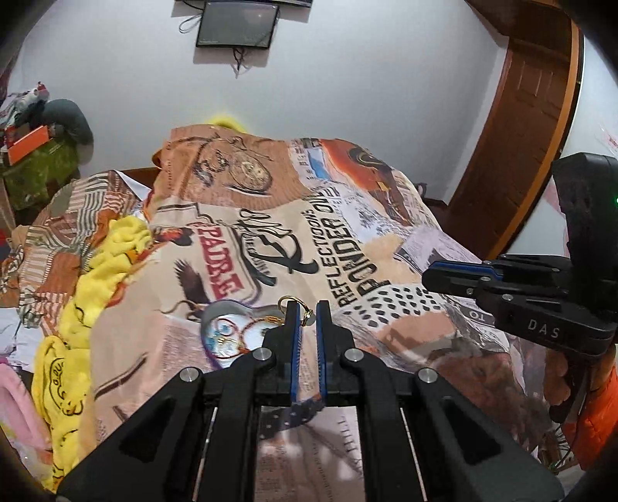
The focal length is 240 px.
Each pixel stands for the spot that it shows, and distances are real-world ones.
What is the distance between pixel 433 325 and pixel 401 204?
0.49 m

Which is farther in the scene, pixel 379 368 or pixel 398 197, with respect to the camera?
pixel 398 197

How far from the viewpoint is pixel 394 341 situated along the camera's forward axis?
8.62 inches

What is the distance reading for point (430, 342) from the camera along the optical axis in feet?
0.74

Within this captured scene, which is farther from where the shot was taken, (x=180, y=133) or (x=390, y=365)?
(x=180, y=133)

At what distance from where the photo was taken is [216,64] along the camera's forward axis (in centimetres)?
92.7

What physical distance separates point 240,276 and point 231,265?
0.02 meters

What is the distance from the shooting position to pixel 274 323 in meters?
0.23

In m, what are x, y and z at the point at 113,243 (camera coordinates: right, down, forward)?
(-0.384, -0.012, 0.348)

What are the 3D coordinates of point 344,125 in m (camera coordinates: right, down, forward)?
(0.232, -0.817, 1.409)

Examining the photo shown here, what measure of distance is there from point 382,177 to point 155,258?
68.8 centimetres

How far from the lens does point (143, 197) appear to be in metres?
0.71

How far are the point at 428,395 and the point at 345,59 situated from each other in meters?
1.58

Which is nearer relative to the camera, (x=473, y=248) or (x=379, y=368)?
(x=379, y=368)

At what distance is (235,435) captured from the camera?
0.142ft

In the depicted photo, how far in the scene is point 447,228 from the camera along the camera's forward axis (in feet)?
6.65

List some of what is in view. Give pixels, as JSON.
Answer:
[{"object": "gold ring", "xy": [306, 314]}]

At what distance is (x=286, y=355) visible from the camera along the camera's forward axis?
0.08 m
